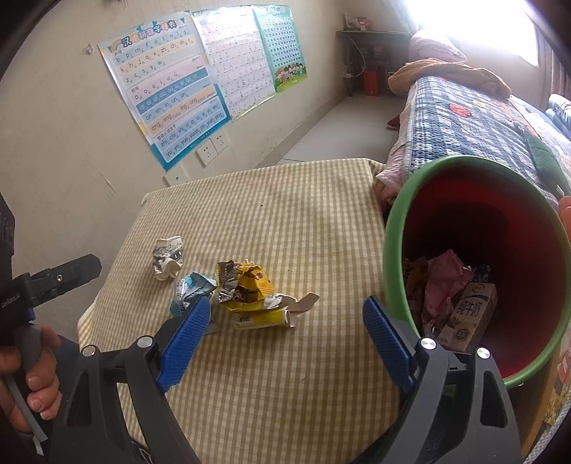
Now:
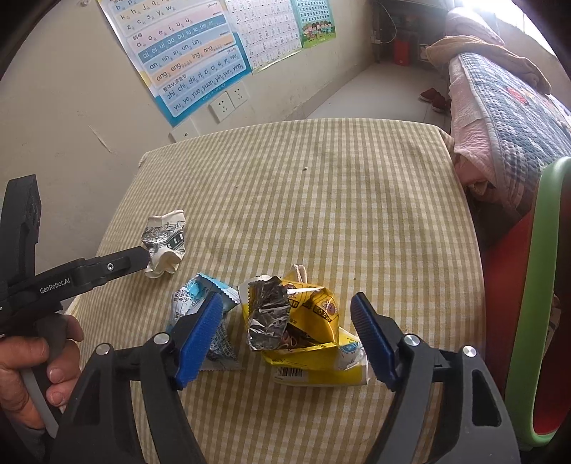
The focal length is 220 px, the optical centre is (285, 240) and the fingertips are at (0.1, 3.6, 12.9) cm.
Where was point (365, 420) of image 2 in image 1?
[300, 362]
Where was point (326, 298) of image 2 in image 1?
[258, 270]
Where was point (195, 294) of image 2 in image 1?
[189, 284]
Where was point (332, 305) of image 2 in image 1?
[261, 274]
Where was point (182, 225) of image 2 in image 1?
[180, 246]
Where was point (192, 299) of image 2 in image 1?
[187, 287]
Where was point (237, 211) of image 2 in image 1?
[217, 235]
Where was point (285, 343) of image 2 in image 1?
[237, 297]
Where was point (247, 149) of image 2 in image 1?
[224, 192]
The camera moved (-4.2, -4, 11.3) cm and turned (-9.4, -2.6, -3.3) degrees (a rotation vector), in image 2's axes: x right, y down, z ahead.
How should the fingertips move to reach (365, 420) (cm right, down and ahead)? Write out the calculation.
Same point in image 1: (300, 362)
Lens distortion: too large to triangulate
Depth by eye ≈ 11.7 cm
Right of the camera ≈ 6.1 cm
Down from the camera ≈ 13.7 cm
From the fingertips = (right, down, depth) - fingertips = (6.1, 13.7, 11.7) - (0.1, 3.6, 12.9) = (6.0, 10.1, -1.2) cm
Between the fingers? no
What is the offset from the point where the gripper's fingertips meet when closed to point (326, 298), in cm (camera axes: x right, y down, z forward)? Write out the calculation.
Same point in image 1: (258, 270)
Lens distortion: small
With the camera's turn undone = (258, 270) rotated by (9.4, 2.6, 3.3) degrees = (268, 232)
Shift in y = 232 - 298 = -66 px
Pixels from centre = 232 - 240 = -8 px
Depth = (focal length × move down - pixels from centre × move ahead) / shift = (220 × (-4) - (-8) × 11.3) / (-66) = (-880 - (-90.4)) / (-66) = -789.6 / (-66) = 12.0 cm
Right of the camera = (x - centre x) × depth / focal length = (326 - 285) × 12.0 / 220 = 2.2 cm
Down from the camera = (y - centre y) × depth / focal length = (298 - 240) × 12.0 / 220 = 3.2 cm
From the fingertips = (right, down, depth) - fingertips = (2.2, 3.2, 12.0) - (0.1, 3.6, 12.9) = (2.1, -0.4, -0.9) cm
Between the fingers? maybe
